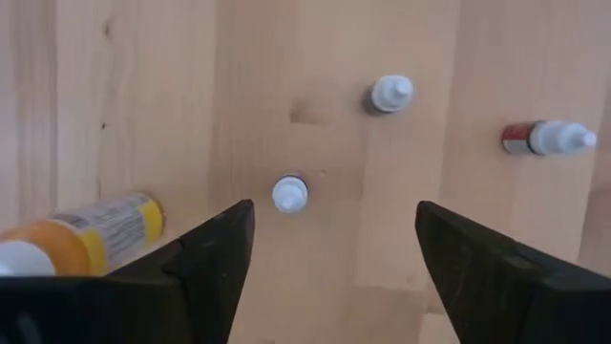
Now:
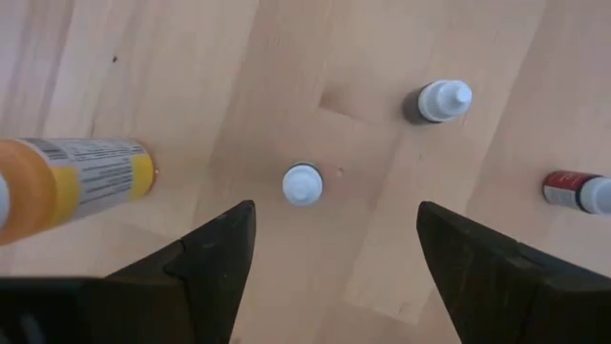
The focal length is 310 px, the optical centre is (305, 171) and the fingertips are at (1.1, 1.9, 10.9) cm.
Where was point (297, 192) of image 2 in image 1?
[286, 201]
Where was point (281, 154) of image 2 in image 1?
[266, 171]
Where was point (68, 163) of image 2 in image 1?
[91, 228]
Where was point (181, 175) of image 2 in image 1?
[186, 211]
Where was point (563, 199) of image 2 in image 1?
[519, 148]
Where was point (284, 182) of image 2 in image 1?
[274, 196]
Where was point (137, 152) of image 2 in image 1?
[144, 202]
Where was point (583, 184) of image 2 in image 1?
[530, 133]
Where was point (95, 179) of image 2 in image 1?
[115, 235]
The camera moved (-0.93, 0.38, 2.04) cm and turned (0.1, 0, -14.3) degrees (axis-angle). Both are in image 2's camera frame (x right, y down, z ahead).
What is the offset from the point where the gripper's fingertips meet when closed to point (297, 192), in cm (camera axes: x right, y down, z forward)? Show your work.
In image 1: (286, 201)
Lens distortion: small
Without the rotation = (286, 201) rotated by (-0.1, 0, 14.3) degrees = (279, 196)
Parallax in x = 279 - 297 = -18 px
Pixels from centre = 279 - 305 = -26 px
Depth = (focal length · move right - pixels from centre · move ahead) / parallax = (310 · (-0.93) - (-26) · 2.04) / (-18) = (-288.3 - (-53.04)) / (-18) = -235.26 / (-18) = 13.1 cm
Right of the camera = (x - centre x) · depth / focal length = (297 - 305) · 13.1 / 310 = -0.3 cm
Down from the camera = (y - centre y) · depth / focal length = (192 - 171) · 13.1 / 310 = 0.9 cm
From the fingertips = (right, down, depth) - fingertips = (-0.3, 0.9, 13.1) - (1.1, 1.9, 10.9) = (-1.4, -1.0, 2.2) cm
Between the fingers? no
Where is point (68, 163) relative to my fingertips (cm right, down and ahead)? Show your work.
In image 1: (91, 228)
Lens distortion: small
Without the rotation = (91, 228) rotated by (-0.1, 0, 14.3) degrees = (83, 174)
Parallax in x = 83 - 68 = 15 px
Pixels from centre = 83 - 305 = -222 px
Depth = (focal length · move right - pixels from centre · move ahead) / parallax = (310 · (-0.93) - (-222) · 2.04) / 15 = (-288.3 - (-452.88)) / 15 = 164.58 / 15 = 11.0 cm
Right of the camera = (x - centre x) · depth / focal length = (68 - 305) · 11.0 / 310 = -8.4 cm
Down from the camera = (y - centre y) · depth / focal length = (163 - 171) · 11.0 / 310 = -0.3 cm
From the fingertips = (right, down, depth) - fingertips = (-8.4, -0.3, 11.0) - (1.1, 1.9, 10.9) = (-9.5, -2.2, 0.1) cm
Between the fingers? no
